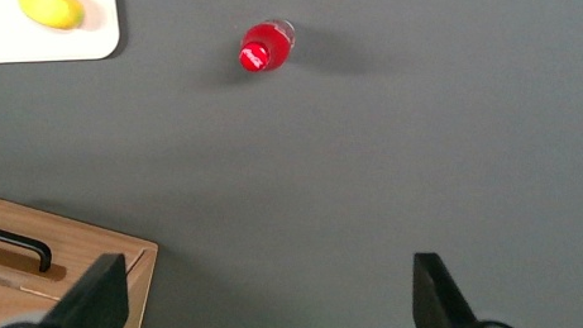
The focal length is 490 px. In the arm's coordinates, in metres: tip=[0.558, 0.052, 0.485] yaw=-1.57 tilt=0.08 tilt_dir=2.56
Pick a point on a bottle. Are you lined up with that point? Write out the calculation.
Bottle: pixel (268, 42)
Spot straight below the gripper: (306, 61)
Gap right in the image ≈ -0.032 m
Gap up in the image ≈ 0.040 m
Image right, in the arm's axes = (cos(yaw), sin(yaw)) = (cos(-1.57), sin(-1.57)) = (0.001, -1.000)
Image up, in the arm's axes = (-sin(yaw), cos(yaw)) = (1.000, 0.001)
Move = gap right × image right + gap up × image up = -0.032 × (0.001, -1.000) + 0.040 × (1.000, 0.001) = (0.040, 0.032) m
New position = tip + move = (0.558, 0.052) + (0.040, 0.032) = (0.598, 0.084) m
Length of the move = √(0.040² + 0.032²) = 0.051 m
Lined up (within 0.02 m)? 0.051 ≥ 0.02, so no
